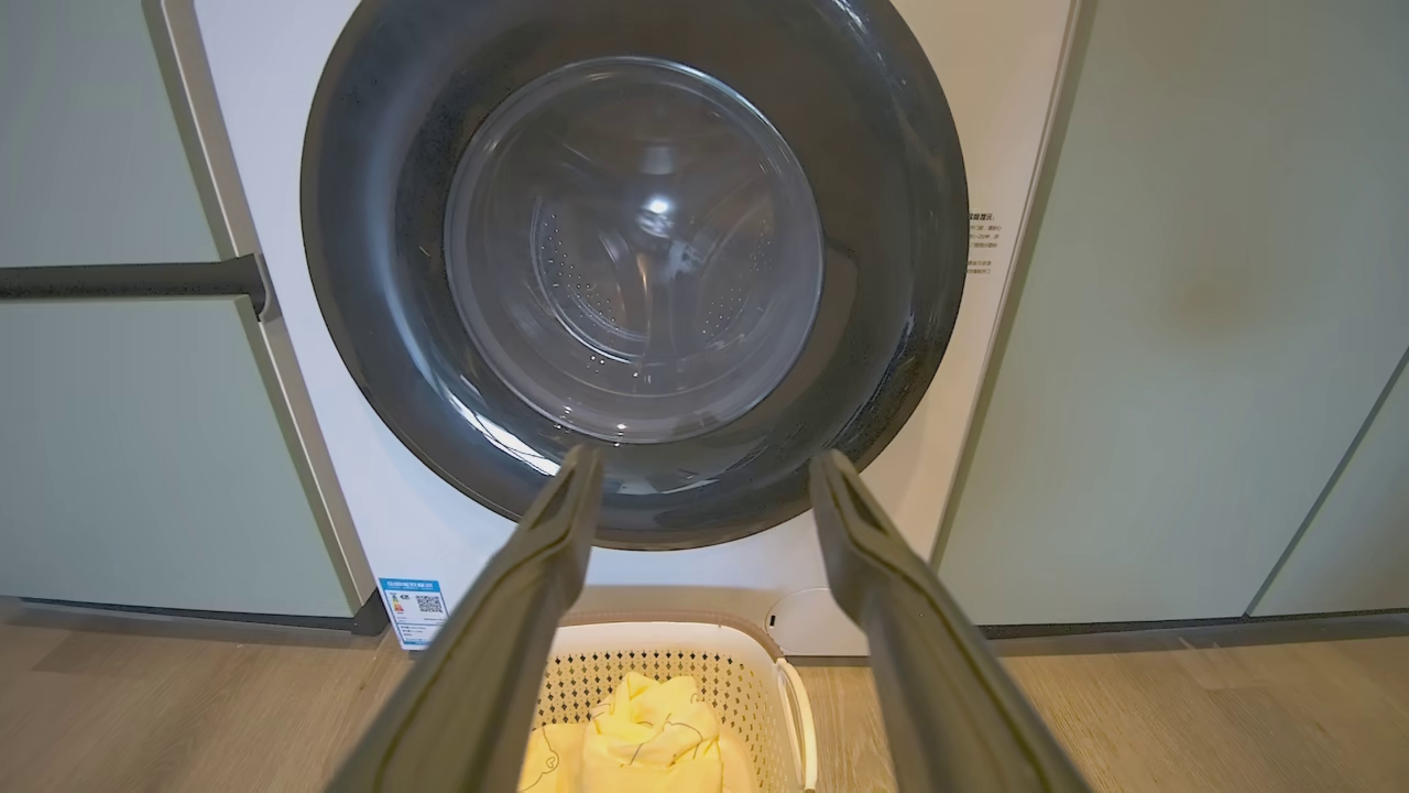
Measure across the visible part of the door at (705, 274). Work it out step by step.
Real span ≈ 47.9 cm
Edges: (310, 274), (963, 274)
Span in pixels = 963 − 310 = 653 px
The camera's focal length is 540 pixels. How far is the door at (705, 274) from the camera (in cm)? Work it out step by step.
Distance from the camera = focal length × real span ÷ span in pixels = 540 × 47.9 ÷ 653 = 39.6 cm
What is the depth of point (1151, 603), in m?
0.609
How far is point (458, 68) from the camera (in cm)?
35.1
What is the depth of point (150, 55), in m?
0.346
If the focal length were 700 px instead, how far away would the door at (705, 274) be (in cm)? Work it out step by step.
Distance from the camera = focal length × real span ÷ span in pixels = 700 × 47.9 ÷ 653 = 51.3 cm
